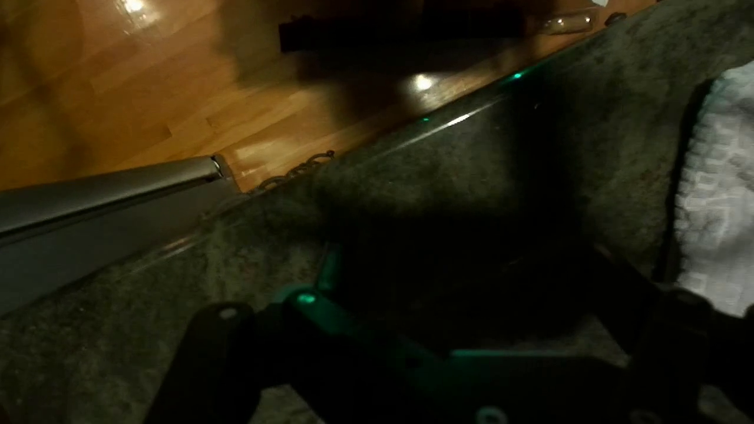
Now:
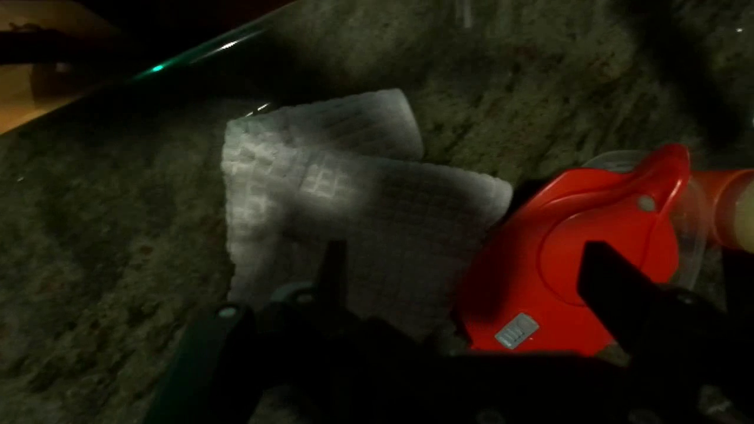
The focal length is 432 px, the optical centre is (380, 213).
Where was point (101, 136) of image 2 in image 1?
[570, 93]
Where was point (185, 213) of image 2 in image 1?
[629, 171]
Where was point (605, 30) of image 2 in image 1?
out of view
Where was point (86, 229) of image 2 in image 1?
[538, 180]
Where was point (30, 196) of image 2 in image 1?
[500, 147]
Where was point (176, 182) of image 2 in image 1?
[627, 140]
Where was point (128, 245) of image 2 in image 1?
[570, 198]
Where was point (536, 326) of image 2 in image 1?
out of view
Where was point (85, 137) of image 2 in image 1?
[556, 94]
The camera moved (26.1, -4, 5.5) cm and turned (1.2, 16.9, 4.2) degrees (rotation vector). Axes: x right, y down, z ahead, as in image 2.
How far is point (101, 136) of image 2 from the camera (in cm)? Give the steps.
In image 1: (570, 93)
Lens distortion: small
Corrected for the turn = (570, 93) rotated by (-1.2, -16.9, -4.2) degrees = (423, 103)
Disparity in x = 423 − 101 = 322 px
Pixels from centre = 423 − 380 = 43 px
Depth = (focal length × move right − pixels from centre × move ahead) ÷ disparity = (432 × 26.1 − 43 × 5.5) ÷ 322 = (11275.2 − 236.5) ÷ 322 = 11038.7 ÷ 322 = 34.3 cm
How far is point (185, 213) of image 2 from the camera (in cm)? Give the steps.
In image 1: (629, 171)
Lens distortion: small
Corrected for the turn = (629, 171) rotated by (-1.2, -16.9, -4.2) degrees = (477, 173)
Disparity in x = 477 − 185 = 292 px
Pixels from centre = 477 − 380 = 97 px
Depth = (focal length × move right − pixels from centre × move ahead) ÷ disparity = (432 × 26.1 − 97 × 5.5) ÷ 292 = (11275.2 − 533.5) ÷ 292 = 10741.7 ÷ 292 = 36.8 cm
